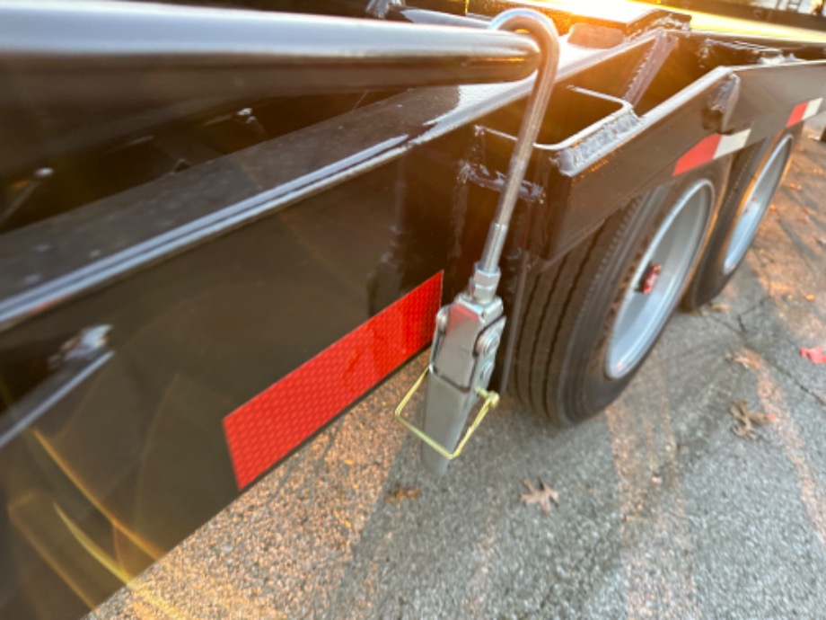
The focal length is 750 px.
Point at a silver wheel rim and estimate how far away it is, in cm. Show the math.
Position in the image: (667, 283)
Opposite edges: (611, 378), (707, 181)
Size in the image = √((707 − 611)² + (378 − 181)²) = 219 px
Physical size ≈ 45.2 cm
Depth = focal length × physical size ÷ size in the image = 750 × 45.2 ÷ 219 = 154.8 cm
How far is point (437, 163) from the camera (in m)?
0.819
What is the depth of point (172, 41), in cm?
53.9
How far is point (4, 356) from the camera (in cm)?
58.8
